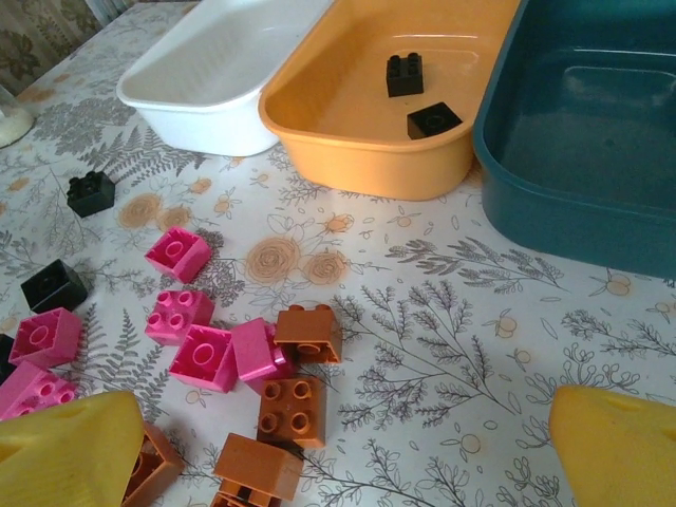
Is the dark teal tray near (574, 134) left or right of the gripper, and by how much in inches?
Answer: 7 inches right
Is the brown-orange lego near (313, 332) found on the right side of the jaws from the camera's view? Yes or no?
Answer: no
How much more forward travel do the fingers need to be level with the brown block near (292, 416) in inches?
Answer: 3 inches
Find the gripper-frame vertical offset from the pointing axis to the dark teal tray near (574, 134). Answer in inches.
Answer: 1 inch up
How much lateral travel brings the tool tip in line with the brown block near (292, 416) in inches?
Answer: 1 inch left
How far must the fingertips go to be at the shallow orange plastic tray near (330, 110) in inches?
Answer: 13 inches
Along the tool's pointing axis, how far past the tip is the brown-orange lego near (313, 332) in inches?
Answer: 4 inches
